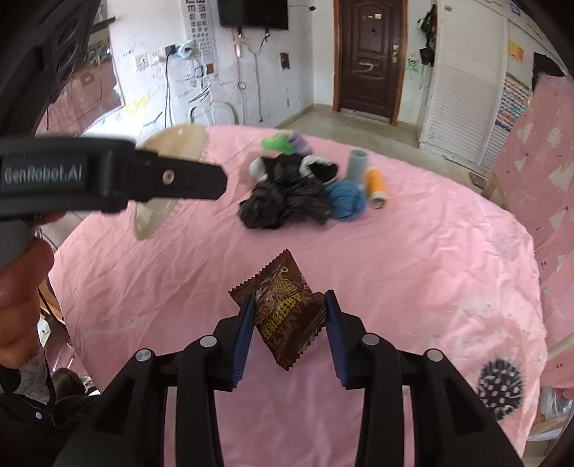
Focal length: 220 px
the brown snack wrapper at [283, 313] depth (m) ... 0.106
the orange spool at [375, 185] observed depth (m) ... 0.205
more remote of the crumpled black plastic bag at [283, 205] and the green cloth at [276, 144] ... green cloth
distance from the spot at [236, 348] to the grey tube at [357, 165] (m) ... 0.183
range the blue yarn ball at [346, 199] to the orange spool at [375, 185] (m) ... 0.052
deeper of the pink cloth at [431, 269] and the grey tube at [357, 165] ... grey tube
depth to the spot at [399, 112] (m) ... 2.228
measured depth of the spot at [435, 300] (m) ... 0.134
